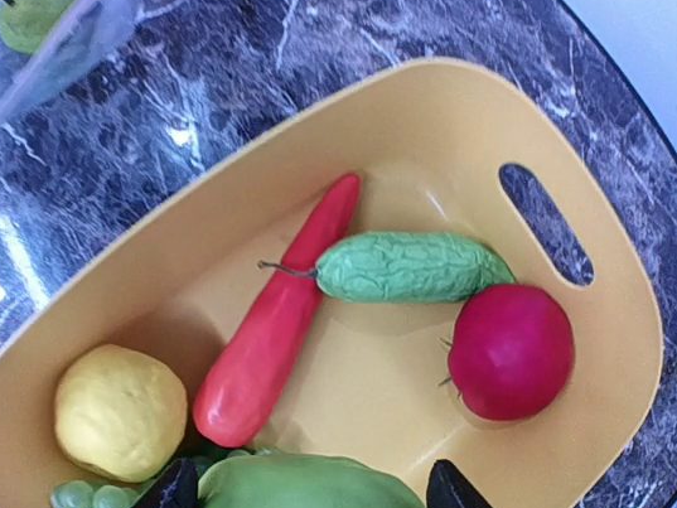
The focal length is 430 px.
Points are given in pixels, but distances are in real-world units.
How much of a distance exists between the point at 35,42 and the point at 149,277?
0.732ft

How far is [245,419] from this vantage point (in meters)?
0.22

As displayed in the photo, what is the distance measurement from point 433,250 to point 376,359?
82 mm

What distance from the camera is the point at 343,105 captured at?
173 millimetres

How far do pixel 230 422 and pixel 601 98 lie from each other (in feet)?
1.28

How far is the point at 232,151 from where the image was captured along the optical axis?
28.0 centimetres

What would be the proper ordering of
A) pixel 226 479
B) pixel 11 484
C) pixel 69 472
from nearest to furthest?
pixel 226 479
pixel 11 484
pixel 69 472

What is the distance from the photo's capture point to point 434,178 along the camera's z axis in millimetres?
276

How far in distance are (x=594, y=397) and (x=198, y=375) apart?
234mm

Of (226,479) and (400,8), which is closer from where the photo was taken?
(226,479)

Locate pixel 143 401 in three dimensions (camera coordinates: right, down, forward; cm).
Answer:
(-9.6, 7.3, 18.9)

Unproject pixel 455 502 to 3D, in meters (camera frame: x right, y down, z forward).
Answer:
(0.023, 0.048, 0.073)

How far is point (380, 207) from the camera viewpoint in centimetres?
28.0

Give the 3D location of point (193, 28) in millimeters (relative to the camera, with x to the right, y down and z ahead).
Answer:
(-109, -175, 290)

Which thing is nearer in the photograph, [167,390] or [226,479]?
[226,479]

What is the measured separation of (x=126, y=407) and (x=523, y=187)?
296 millimetres

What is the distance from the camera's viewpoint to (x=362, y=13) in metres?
0.31

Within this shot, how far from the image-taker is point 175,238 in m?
0.18

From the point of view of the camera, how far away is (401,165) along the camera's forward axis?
0.28 metres

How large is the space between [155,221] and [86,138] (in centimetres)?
17.7

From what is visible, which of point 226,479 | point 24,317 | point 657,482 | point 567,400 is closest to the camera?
point 226,479

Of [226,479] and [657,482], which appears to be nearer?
[226,479]

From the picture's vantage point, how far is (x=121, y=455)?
0.585 ft
